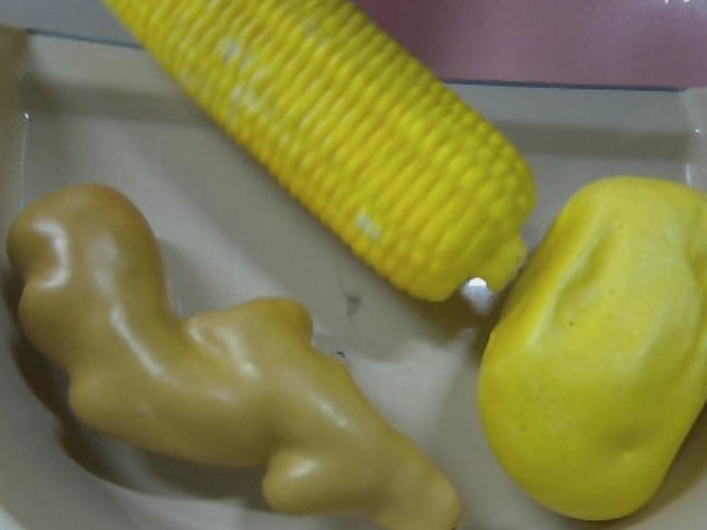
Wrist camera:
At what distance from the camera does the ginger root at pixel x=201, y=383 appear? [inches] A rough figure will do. 7 in
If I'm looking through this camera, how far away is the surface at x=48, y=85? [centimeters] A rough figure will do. 24 cm
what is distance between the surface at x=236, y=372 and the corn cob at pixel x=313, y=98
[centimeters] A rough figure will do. 8 cm
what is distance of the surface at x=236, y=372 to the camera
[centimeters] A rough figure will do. 18 cm
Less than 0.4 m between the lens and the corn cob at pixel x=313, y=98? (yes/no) Yes
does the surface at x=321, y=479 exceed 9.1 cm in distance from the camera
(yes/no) Yes
